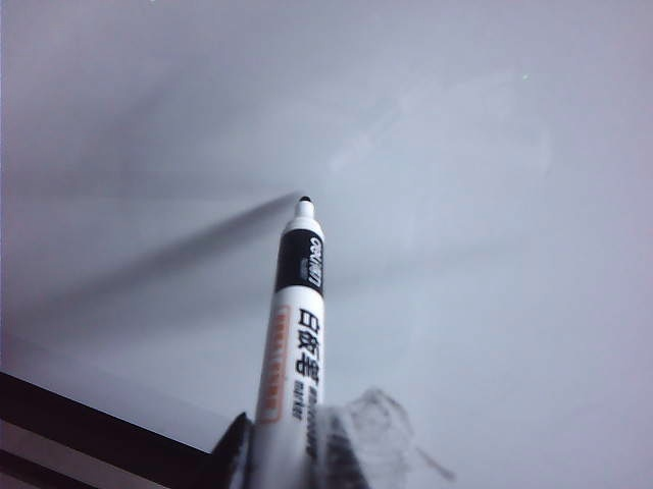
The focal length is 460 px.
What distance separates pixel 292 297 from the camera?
0.407 ft

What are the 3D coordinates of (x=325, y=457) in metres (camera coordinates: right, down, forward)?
(-0.001, 0.041, 0.088)

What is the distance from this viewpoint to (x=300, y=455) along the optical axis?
89 mm

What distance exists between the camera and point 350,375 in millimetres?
288

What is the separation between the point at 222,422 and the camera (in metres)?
0.378

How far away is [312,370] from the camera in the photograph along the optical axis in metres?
0.107

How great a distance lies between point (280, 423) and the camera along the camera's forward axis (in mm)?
93

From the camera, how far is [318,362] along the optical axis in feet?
0.368

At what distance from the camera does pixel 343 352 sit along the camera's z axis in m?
0.286

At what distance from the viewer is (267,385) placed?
102 millimetres
